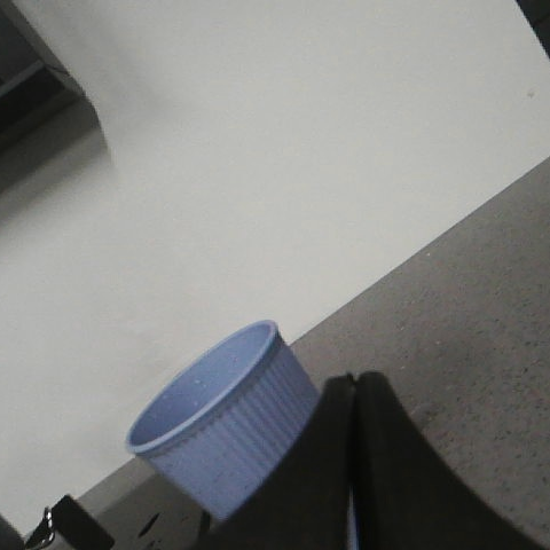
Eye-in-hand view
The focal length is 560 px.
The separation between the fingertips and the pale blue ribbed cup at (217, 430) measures 0.139 metres.
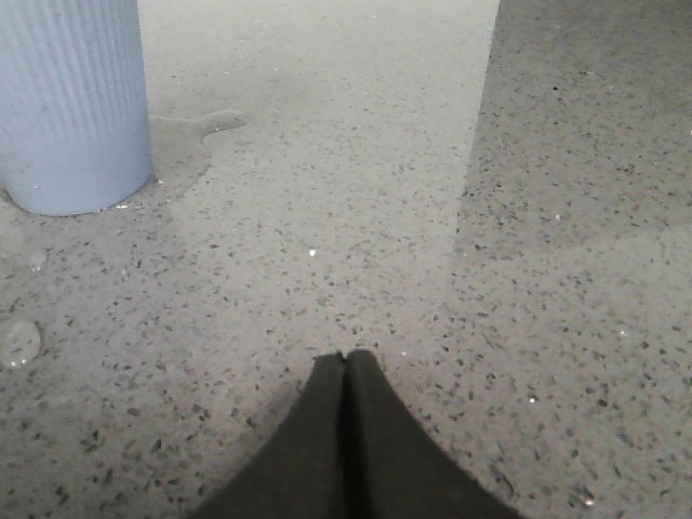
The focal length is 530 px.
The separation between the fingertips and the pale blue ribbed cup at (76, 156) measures 0.141 metres.
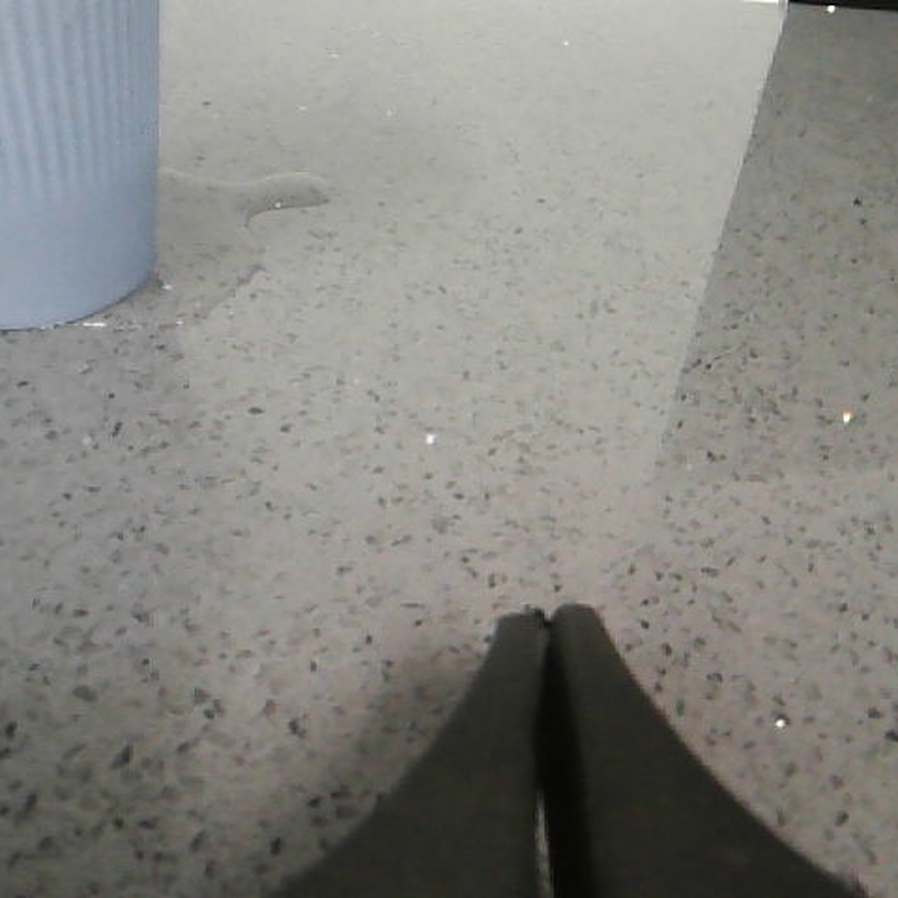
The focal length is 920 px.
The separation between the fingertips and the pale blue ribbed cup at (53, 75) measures 0.145 metres.
